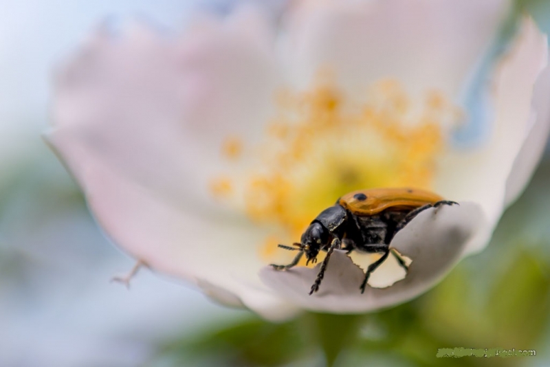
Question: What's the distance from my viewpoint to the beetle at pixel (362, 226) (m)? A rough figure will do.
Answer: Approximately 0.06 m.

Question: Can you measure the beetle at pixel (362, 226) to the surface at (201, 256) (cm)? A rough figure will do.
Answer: My estimate is 2 cm.

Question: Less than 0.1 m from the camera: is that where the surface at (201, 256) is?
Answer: Yes.

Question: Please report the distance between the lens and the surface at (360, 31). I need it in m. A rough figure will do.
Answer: About 0.09 m from the camera.

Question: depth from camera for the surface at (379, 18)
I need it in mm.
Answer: Around 87 mm.

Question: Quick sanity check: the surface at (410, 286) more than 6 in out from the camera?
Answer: No.

